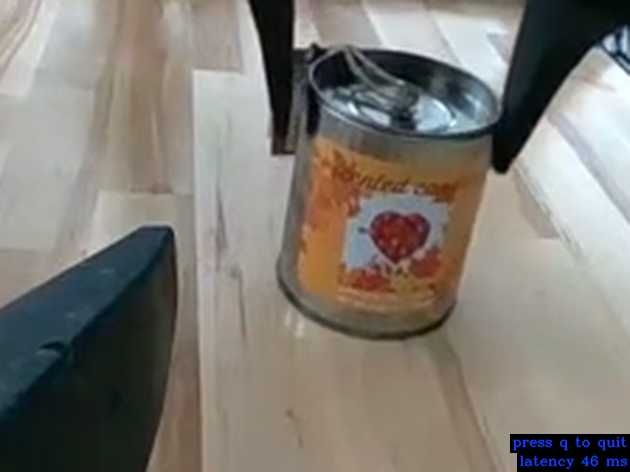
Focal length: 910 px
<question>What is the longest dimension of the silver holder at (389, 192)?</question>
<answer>11.4 centimetres</answer>
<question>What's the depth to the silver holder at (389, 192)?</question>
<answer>33.3 centimetres</answer>
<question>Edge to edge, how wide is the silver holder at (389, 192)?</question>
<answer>7.4 centimetres</answer>
